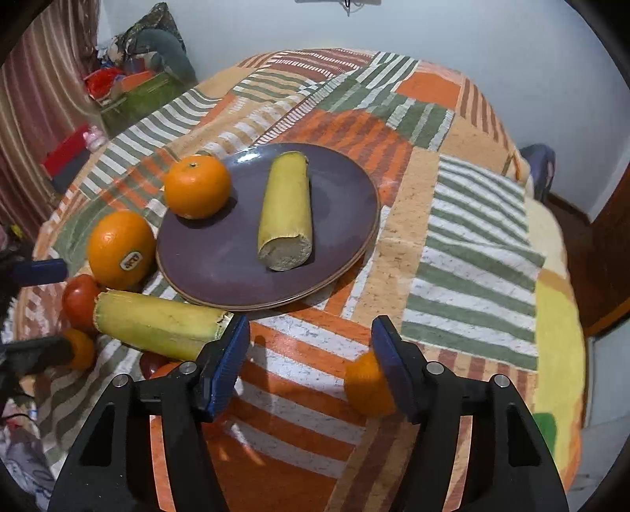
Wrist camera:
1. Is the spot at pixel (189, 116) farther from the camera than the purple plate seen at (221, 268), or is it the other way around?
The spot at pixel (189, 116).
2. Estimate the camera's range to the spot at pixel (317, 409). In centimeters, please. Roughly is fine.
12 centimeters.
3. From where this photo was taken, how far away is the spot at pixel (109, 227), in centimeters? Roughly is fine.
14 centimeters.
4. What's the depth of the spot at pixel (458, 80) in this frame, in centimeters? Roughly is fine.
37 centimeters.
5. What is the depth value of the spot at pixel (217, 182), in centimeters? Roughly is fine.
19 centimeters.
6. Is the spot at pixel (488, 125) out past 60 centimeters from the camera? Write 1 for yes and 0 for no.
0
